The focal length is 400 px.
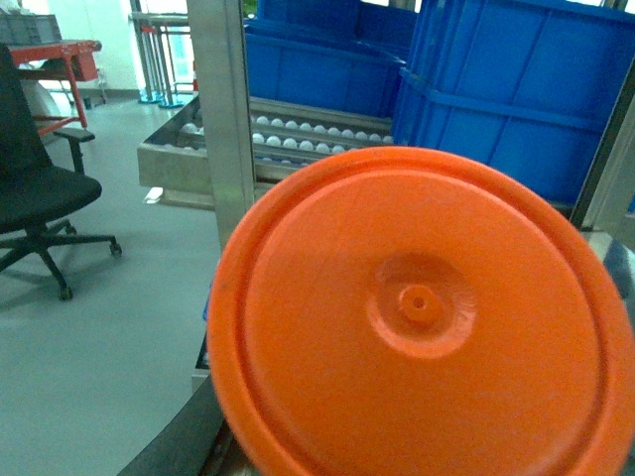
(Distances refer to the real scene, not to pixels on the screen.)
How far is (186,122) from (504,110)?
0.643 metres

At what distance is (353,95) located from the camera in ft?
3.667

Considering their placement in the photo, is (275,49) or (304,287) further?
(275,49)

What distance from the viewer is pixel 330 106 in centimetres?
112.8

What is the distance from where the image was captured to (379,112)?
1.148 m

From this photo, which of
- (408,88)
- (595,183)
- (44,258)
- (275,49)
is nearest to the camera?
(595,183)

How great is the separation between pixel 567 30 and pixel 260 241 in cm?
74.8

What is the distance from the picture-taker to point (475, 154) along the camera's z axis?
719 mm

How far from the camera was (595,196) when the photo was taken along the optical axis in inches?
26.18

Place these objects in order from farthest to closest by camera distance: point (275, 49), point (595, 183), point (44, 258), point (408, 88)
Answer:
1. point (44, 258)
2. point (275, 49)
3. point (408, 88)
4. point (595, 183)

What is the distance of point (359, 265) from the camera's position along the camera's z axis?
70 mm

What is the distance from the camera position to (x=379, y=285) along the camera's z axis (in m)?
0.070

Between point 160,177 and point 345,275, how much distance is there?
2.199 ft

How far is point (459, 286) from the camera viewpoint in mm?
70

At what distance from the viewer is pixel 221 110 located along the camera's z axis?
565 millimetres

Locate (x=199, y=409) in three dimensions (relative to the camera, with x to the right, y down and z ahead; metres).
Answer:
(-0.023, 0.030, 0.073)

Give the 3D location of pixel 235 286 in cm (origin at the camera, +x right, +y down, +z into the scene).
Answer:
(-1.5, 0.7, 6.9)

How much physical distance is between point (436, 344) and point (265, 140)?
881mm

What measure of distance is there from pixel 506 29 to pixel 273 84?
2.080ft

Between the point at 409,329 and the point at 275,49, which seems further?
the point at 275,49

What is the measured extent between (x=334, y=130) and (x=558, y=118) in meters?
0.512

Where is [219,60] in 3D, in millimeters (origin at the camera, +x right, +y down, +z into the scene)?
(-140, -250, 532)
